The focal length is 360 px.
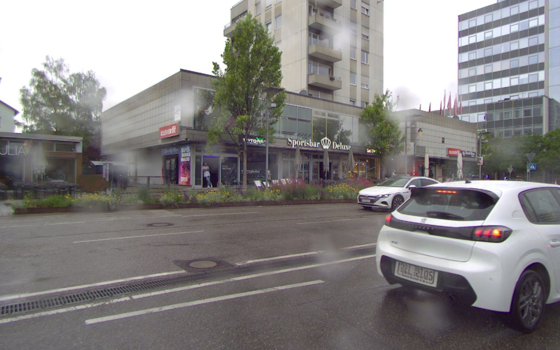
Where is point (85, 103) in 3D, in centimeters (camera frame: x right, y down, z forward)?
(-3496, -1241, 6375)

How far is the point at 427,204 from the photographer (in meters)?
3.59

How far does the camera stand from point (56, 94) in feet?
192

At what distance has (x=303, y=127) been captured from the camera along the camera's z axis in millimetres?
31376

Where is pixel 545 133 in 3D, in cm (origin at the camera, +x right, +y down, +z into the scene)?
(4559, -691, 6287)

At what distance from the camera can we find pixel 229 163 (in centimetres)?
2689

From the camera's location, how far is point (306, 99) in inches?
1249

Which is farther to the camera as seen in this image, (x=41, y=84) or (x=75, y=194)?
(x=41, y=84)

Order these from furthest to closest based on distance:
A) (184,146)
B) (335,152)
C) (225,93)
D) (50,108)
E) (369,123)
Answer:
(50,108) > (335,152) > (369,123) > (184,146) > (225,93)

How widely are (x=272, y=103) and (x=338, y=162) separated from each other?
1548 cm

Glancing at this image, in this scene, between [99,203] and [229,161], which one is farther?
[229,161]

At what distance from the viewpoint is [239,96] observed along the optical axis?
21.1 metres

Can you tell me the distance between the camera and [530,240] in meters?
3.66

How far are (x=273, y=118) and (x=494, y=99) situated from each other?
67478 mm

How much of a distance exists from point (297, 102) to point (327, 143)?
4.45m

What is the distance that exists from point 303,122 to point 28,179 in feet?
67.6

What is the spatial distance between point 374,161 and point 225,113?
73.6 ft

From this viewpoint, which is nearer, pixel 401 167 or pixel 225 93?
pixel 225 93

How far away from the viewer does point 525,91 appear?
73.2 metres

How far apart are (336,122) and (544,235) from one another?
34.5m

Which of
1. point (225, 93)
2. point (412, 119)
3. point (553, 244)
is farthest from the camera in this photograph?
point (412, 119)

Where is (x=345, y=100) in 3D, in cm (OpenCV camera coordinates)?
(775, -844, 4257)

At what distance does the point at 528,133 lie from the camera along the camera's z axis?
66.3 metres
